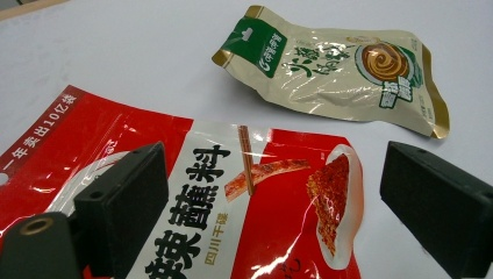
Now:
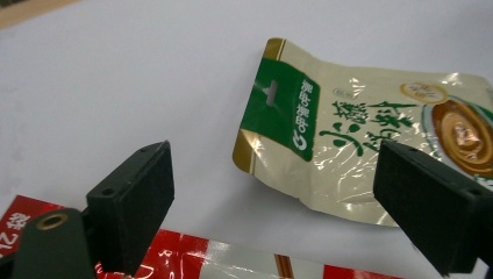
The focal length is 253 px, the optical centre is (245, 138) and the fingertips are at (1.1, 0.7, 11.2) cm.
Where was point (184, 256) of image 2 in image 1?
[174, 128]
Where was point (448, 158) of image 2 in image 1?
[368, 73]
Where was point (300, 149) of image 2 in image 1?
[264, 69]
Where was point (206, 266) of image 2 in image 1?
[189, 134]
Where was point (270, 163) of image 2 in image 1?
[238, 68]
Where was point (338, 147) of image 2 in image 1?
[294, 71]
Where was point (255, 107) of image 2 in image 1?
[233, 39]
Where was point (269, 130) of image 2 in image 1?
[241, 52]
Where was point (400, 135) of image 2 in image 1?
[338, 63]
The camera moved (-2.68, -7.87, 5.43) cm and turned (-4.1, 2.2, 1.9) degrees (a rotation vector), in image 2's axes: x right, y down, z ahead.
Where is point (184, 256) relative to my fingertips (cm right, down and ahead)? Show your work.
Same point in image 1: (174, 128)
Lens distortion: small
Corrected for the turn = (174, 128) rotated by (4.1, -2.2, -1.9) degrees = (162, 112)
Parallax in y = 112 - 256 = -144 px
Pixels from centre = 112 - 138 = -26 px
Depth = (focal length × move down - pixels from centre × move ahead) / parallax = (253 × (-7.87) - (-26) × 5.43) / (-144) = (-1991.11 - (-141.18)) / (-144) = -1849.93 / (-144) = 12.8 cm
Right of the camera = (x - centre x) × depth / focal length = (184 - 245) × 12.8 / 253 = -3.1 cm
Down from the camera = (y - centre y) × depth / focal length = (256 - 138) × 12.8 / 253 = 6.0 cm
Offset = (right, down, depth) - fingertips = (-3.1, 6.0, 12.8) - (1.1, 0.7, 11.2) = (-4.2, 5.3, 1.6) cm
Between the fingers? no
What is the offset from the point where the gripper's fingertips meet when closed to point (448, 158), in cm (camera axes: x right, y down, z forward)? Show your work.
Same point in image 1: (368, 73)
Lens distortion: small
Corrected for the turn = (368, 73) rotated by (4.1, -2.2, -1.9) degrees = (356, 51)
Parallax in y = 51 - 158 = -107 px
Pixels from centre = 51 - 138 = -87 px
Depth = (focal length × move down - pixels from centre × move ahead) / parallax = (253 × (-7.87) - (-87) × 5.43) / (-107) = (-1991.11 - (-472.41)) / (-107) = -1518.7 / (-107) = 14.2 cm
Right of the camera = (x - centre x) × depth / focal length = (448 - 245) × 14.2 / 253 = 11.4 cm
Down from the camera = (y - centre y) × depth / focal length = (158 - 138) × 14.2 / 253 = 1.1 cm
Offset = (right, down, depth) - fingertips = (11.4, 1.1, 14.2) - (1.1, 0.7, 11.2) = (10.3, 0.4, 3.0) cm
Between the fingers? no
